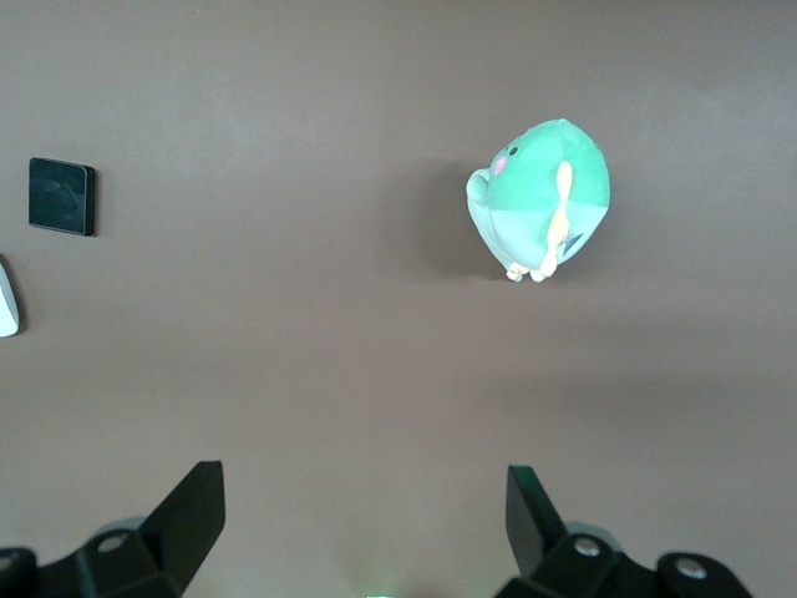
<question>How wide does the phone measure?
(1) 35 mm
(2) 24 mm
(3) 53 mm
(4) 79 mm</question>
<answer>(4) 79 mm</answer>
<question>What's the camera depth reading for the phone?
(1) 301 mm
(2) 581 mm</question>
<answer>(2) 581 mm</answer>
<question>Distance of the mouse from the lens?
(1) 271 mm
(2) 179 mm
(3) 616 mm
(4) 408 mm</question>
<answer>(3) 616 mm</answer>
